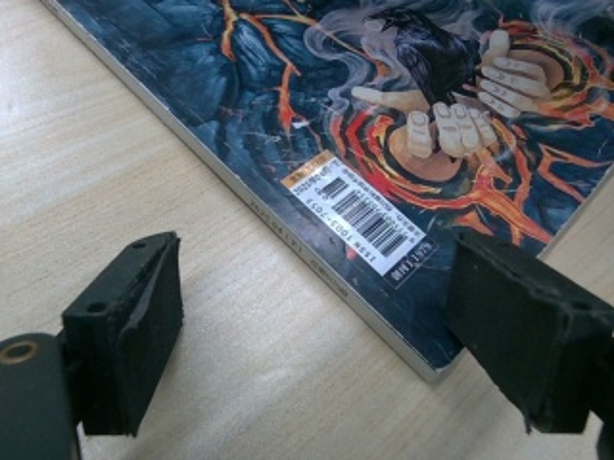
[request] Range to the spot at pixel (323, 407)?
a. 3.9 inches
b. 2.1 inches
[reply] a
[request] distance from camera to the spot at pixel (517, 386)?
a. 2.9 inches
b. 6.1 inches
c. 1.3 inches
d. 13.1 inches
[reply] a
[request] Say the depth of the spot at pixel (453, 413).
a. 2.9 inches
b. 4.0 inches
[reply] b
[request] How far does the spot at pixel (390, 305) lie from the point of view of this shot?
a. 11.2 inches
b. 4.2 inches
c. 6.8 inches
d. 2.6 inches
[reply] b
[request] closer to camera: the spot at pixel (488, 211) or the spot at pixel (288, 372)?
a. the spot at pixel (488, 211)
b. the spot at pixel (288, 372)
[reply] b
[request] What is the depth value of the spot at pixel (221, 177)?
a. 4.9 inches
b. 10.7 inches
c. 3.3 inches
d. 7.3 inches
[reply] a
